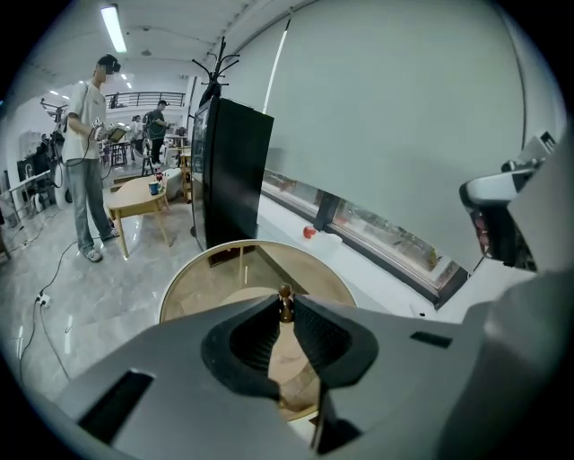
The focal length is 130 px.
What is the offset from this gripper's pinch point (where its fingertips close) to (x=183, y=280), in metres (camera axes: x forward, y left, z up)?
(0.266, 0.360, -0.119)

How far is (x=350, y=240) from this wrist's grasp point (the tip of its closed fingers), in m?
0.85

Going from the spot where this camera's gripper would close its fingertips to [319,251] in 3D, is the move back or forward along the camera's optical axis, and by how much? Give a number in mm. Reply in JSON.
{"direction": "forward", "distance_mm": 610}

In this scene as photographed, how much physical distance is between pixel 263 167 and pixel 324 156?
0.40m

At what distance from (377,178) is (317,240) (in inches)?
17.66

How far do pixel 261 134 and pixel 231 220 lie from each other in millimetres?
579

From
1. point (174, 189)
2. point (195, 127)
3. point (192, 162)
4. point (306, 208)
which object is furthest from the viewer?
point (174, 189)

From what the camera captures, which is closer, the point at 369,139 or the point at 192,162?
the point at 369,139

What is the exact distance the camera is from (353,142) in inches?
24.05

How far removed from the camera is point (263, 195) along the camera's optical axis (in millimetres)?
1386

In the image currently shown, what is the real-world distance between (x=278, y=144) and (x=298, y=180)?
1.223 ft

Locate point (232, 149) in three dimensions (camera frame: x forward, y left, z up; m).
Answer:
(0.640, 0.296, 0.434)

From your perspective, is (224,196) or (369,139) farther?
(224,196)

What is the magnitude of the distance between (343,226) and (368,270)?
15.62 inches

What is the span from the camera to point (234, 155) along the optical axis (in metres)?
0.67

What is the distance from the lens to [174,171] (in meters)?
1.67

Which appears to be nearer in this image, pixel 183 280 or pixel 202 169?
pixel 183 280

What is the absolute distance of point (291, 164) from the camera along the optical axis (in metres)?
0.94

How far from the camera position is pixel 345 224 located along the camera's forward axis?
100.5 cm

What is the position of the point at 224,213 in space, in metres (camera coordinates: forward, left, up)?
(0.807, 0.398, 0.105)

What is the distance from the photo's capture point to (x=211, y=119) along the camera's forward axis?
49.2 cm

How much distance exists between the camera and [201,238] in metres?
0.92

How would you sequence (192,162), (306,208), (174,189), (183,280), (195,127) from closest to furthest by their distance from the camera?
(183,280), (195,127), (192,162), (306,208), (174,189)

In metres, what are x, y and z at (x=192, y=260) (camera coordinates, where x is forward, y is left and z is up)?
(0.416, 0.337, -0.107)

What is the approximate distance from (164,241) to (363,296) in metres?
1.57

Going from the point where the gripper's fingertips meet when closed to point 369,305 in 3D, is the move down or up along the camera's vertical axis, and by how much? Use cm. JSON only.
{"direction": "down", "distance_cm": 29.1}

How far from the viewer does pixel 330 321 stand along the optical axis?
6.4 cm
